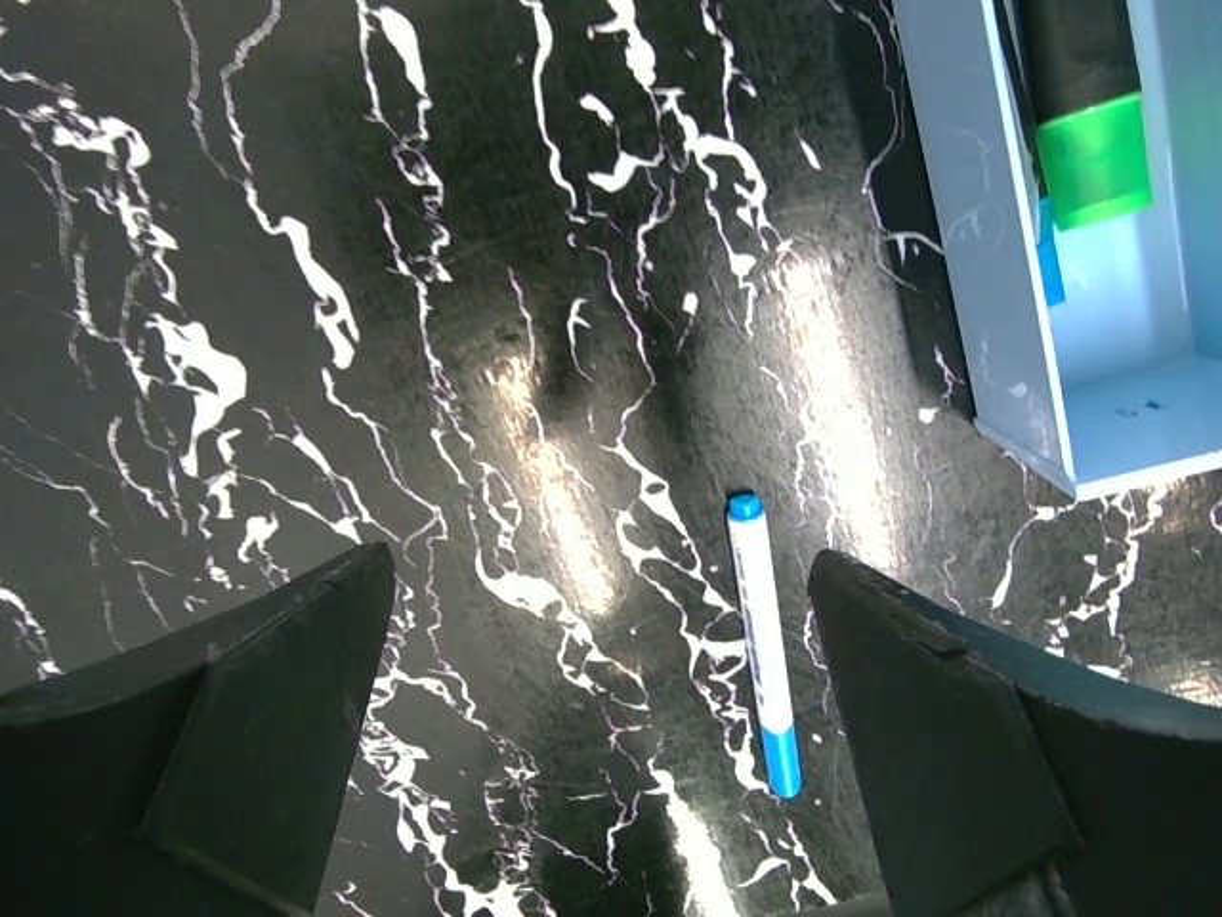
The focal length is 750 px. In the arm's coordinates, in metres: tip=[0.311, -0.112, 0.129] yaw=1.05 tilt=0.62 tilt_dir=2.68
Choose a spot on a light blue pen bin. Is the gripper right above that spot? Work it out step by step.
Light blue pen bin: pixel (1096, 386)
Where the gripper would land: (621, 439)
Error right in the picture ≈ 0.155 m
Error up in the picture ≈ 0.024 m
Picture right, in the arm's axes = (cos(yaw), sin(yaw)) = (cos(1.05), sin(1.05)) = (0.498, 0.867)
Picture up, in the arm's axes = (-sin(yaw), cos(yaw)) = (-0.867, 0.498)
Move = error right · picture right + error up · picture up = 0.155 · (0.498, 0.867) + 0.024 · (-0.867, 0.498) = (0.056, 0.146) m
New position = tip + move = (0.311, -0.112) + (0.056, 0.146) = (0.367, 0.034) m
Distance to move = √(0.056² + 0.146²) = 0.156 m
Lined up (within 0.02 m)? 0.156 ≥ 0.02, so no
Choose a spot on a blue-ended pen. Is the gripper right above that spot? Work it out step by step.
Blue-ended pen: pixel (745, 514)
Where the gripper would land: (621, 439)
Error right in the picture ≈ 0.044 m
Error up in the picture ≈ -0.024 m
Picture right, in the arm's axes = (cos(yaw), sin(yaw)) = (cos(1.05), sin(1.05)) = (0.498, 0.867)
Picture up, in the arm's axes = (-sin(yaw), cos(yaw)) = (-0.867, 0.498)
Move = error right · picture right + error up · picture up = 0.044 · (0.498, 0.867) + (-0.024) · (-0.867, 0.498) = (0.043, 0.026) m
New position = tip + move = (0.311, -0.112) + (0.043, 0.026) = (0.354, -0.086) m
Distance to move = √(0.043² + 0.026²) = 0.050 m
Lined up (within 0.02 m)? 0.050 ≥ 0.02, so no
